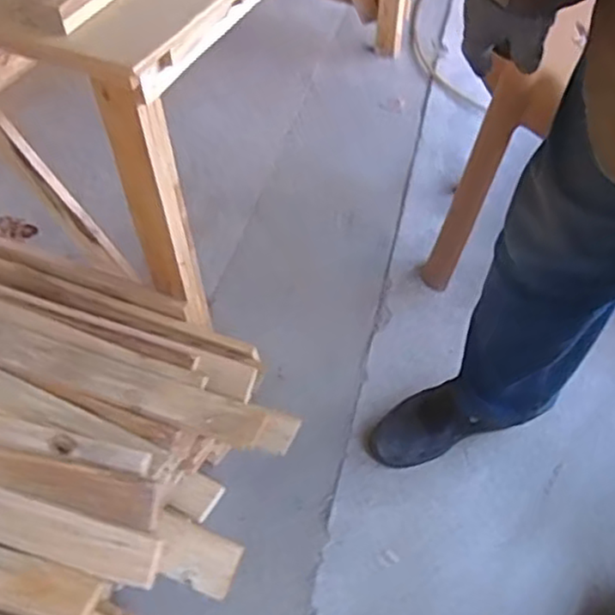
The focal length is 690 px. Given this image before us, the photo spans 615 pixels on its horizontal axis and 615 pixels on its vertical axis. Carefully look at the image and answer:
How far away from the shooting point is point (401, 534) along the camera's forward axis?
101.5 centimetres

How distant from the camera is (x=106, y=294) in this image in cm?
114.3

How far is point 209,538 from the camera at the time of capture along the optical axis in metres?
0.863

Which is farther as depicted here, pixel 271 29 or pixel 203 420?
pixel 271 29

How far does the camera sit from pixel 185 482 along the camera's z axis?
1.037 m

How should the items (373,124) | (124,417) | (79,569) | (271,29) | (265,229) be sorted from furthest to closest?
1. (271,29)
2. (373,124)
3. (265,229)
4. (124,417)
5. (79,569)

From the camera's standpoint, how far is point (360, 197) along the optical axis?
1.498 meters

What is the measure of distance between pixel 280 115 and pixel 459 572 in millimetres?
1106

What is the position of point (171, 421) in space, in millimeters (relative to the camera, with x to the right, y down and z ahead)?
(-179, 152, 959)

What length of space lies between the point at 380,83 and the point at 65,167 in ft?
2.606

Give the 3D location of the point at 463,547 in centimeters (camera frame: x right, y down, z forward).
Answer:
(23.0, 35.0, 99.5)

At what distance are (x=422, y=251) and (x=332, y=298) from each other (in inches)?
8.07

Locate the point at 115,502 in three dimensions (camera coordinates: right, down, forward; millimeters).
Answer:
(-223, 230, 853)

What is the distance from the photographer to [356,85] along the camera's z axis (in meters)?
1.746

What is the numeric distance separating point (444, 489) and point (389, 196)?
2.257ft

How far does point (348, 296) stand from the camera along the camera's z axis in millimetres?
1328

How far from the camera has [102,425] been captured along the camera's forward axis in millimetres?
938

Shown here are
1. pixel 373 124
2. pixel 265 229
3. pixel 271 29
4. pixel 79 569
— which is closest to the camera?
pixel 79 569

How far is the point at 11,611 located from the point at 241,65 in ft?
4.276

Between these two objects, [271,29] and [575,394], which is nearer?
[575,394]

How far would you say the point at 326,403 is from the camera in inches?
46.15

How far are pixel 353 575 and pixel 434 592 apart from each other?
115 mm
